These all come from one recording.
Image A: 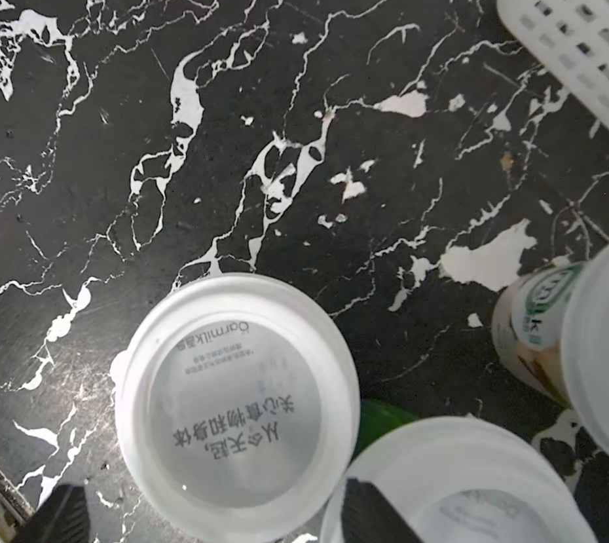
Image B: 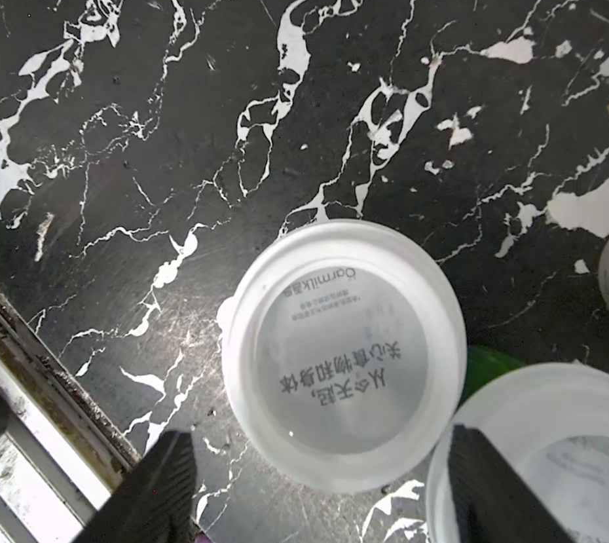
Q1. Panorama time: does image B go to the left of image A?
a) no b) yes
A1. b

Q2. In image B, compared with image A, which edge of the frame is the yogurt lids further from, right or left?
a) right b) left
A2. b

